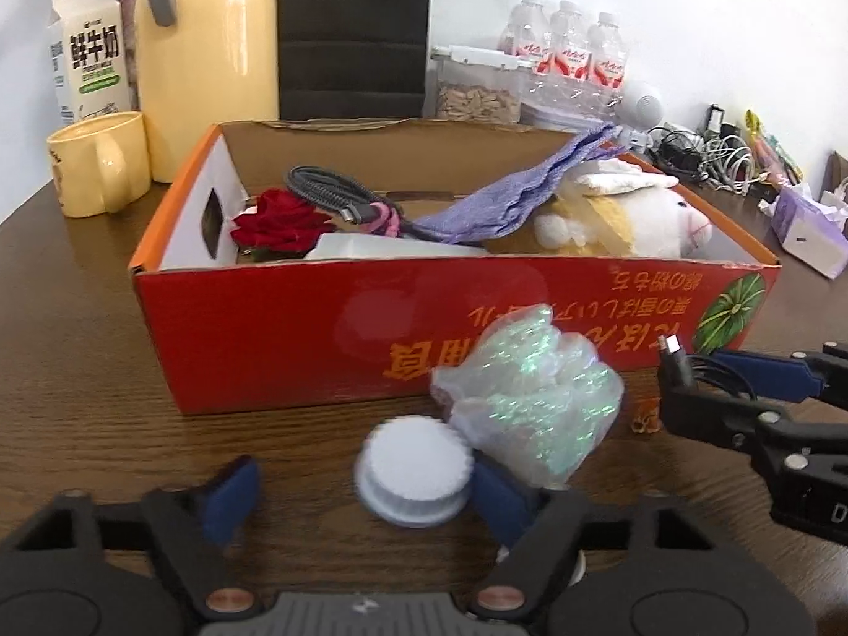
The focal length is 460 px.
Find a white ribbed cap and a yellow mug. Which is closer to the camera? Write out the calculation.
White ribbed cap: at (412, 483), depth: about 14.6 cm
Yellow mug: at (98, 164), depth: about 30.0 cm
Compare the depths: 14.6 < 30.0
Closer to the camera: white ribbed cap
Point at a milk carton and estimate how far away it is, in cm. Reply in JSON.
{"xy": [89, 62], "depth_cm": 36.1}
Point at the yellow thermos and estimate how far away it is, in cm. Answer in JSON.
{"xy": [210, 50], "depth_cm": 32.0}
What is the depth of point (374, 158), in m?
0.346
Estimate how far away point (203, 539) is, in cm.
7.7
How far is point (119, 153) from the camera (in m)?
0.305
